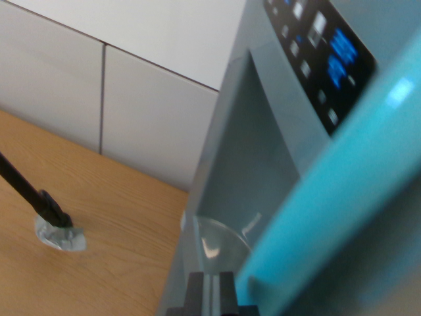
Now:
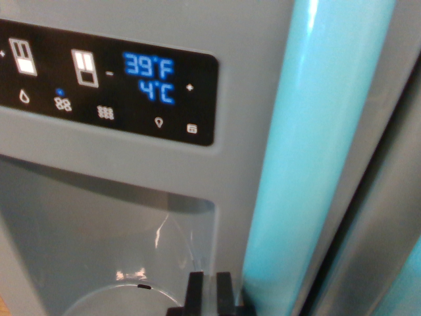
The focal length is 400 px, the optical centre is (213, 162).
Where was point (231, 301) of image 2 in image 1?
on the gripper
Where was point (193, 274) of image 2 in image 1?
on the gripper
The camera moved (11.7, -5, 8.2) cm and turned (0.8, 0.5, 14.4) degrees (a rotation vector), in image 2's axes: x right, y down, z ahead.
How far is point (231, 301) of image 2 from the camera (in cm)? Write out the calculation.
In image 1: it moves with the camera, so can't triangulate
Depth by eye ≈ 12.2 cm
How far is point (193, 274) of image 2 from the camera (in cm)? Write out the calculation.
In image 1: it moves with the camera, so can't triangulate
Depth by eye ≈ 14.7 cm
